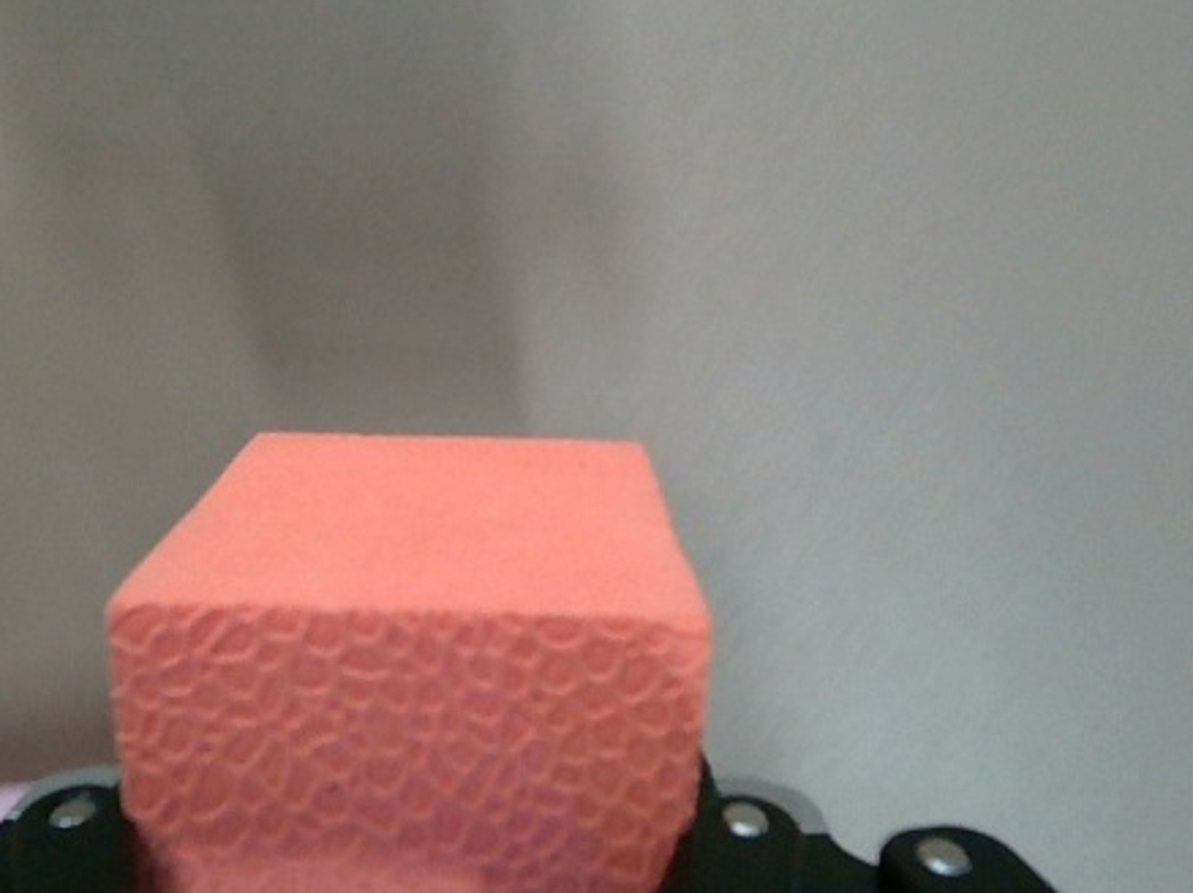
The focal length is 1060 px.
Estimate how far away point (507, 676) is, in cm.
10.4
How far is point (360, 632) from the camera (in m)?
0.10
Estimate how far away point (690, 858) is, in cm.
10.4
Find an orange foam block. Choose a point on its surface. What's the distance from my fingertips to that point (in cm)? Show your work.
Where the fingertips would meet: pixel (438, 753), depth ≈ 16.4 cm
Orange foam block: pixel (407, 657), depth ≈ 10.3 cm
Ahead = object depth - fingertip depth = 10.3 - 16.4 = -6.1 cm
Right of the fingertips ≈ 0.1 cm
Down from the fingertips ≈ -3.3 cm
Total distance = √(ahead² + right² + down²) = √((-6.1)² + 0.1² + (-3.3)²) = 6.9 cm
